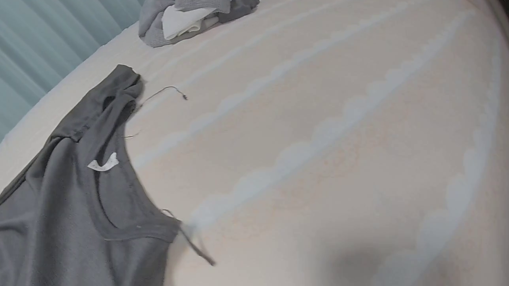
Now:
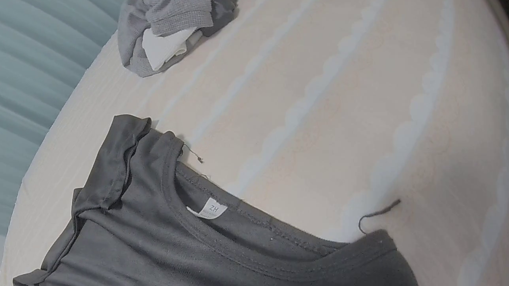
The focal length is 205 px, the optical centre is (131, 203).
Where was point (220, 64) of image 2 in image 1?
[225, 39]
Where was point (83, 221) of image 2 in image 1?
[53, 146]
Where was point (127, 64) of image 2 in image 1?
[142, 35]
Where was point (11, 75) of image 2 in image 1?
[28, 30]
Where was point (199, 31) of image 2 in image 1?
[216, 16]
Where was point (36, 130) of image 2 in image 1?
[34, 90]
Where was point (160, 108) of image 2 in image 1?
[160, 66]
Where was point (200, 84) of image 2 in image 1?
[203, 50]
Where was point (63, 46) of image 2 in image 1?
[87, 18]
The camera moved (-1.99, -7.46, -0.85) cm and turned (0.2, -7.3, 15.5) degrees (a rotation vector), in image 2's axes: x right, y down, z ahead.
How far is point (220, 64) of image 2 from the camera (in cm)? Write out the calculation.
Match in image 1: (225, 39)
Lens distortion: too large to triangulate
Depth by eye ≈ 20.2 cm
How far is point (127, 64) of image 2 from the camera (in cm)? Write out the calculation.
Match in image 1: (142, 35)
Lens distortion: too large to triangulate
Depth by eye ≈ 38.6 cm
